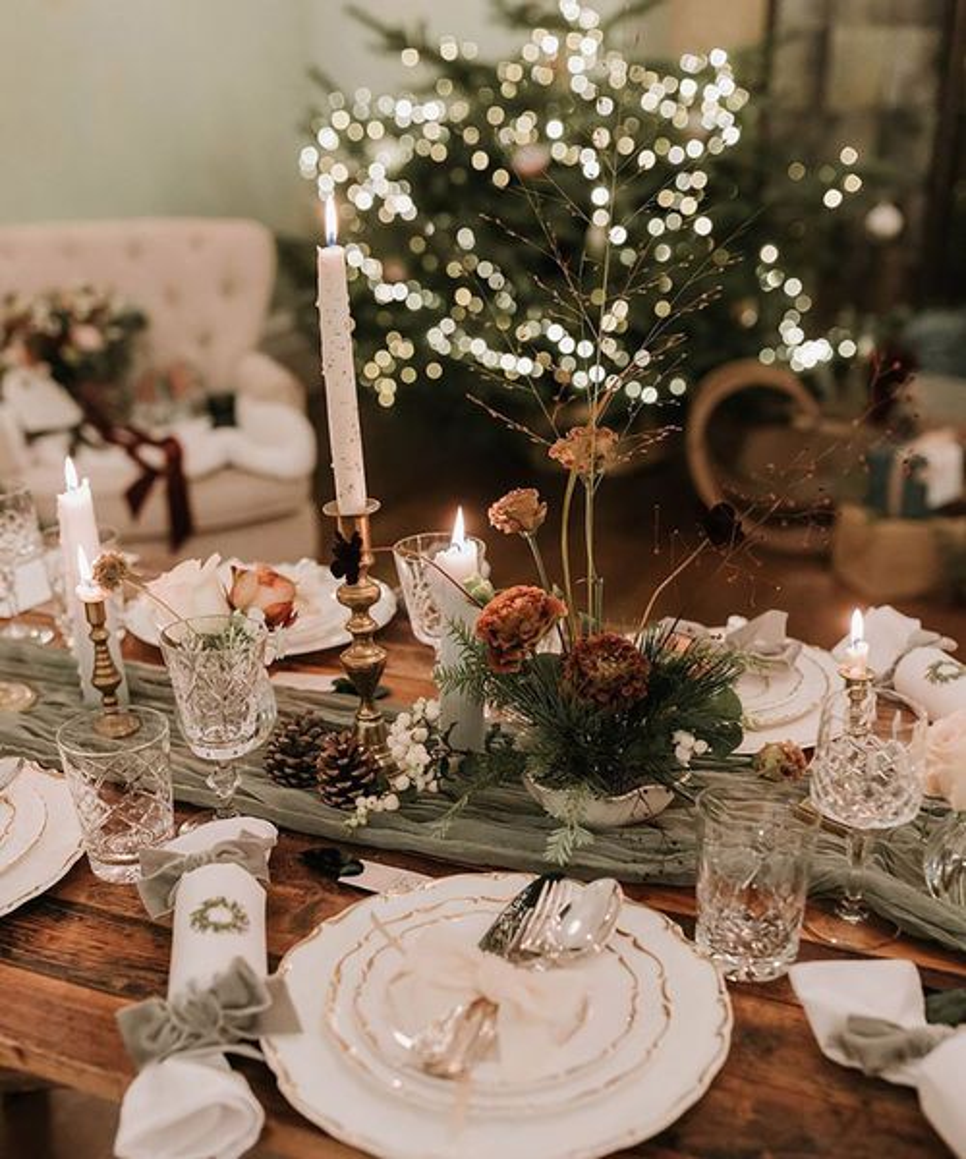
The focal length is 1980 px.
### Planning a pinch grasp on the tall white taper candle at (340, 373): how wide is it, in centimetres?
2.1 cm

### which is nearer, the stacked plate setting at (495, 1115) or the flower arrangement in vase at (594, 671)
the stacked plate setting

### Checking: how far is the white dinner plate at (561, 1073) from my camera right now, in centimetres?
131.1 cm

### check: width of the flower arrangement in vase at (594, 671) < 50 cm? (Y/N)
Y

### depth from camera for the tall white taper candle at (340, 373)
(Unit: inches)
61.0 in

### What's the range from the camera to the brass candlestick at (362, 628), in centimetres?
162.2 cm

